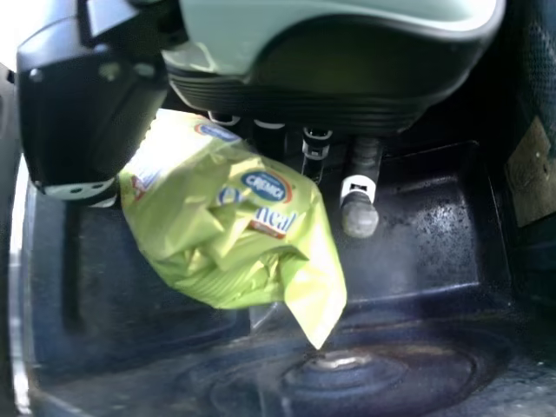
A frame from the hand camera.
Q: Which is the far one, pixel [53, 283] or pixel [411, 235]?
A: pixel [411, 235]
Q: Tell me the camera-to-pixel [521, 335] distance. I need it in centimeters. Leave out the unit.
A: 18.7
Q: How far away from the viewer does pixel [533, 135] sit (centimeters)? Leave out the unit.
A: 17.8
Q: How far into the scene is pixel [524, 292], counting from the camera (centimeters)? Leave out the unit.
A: 25.1
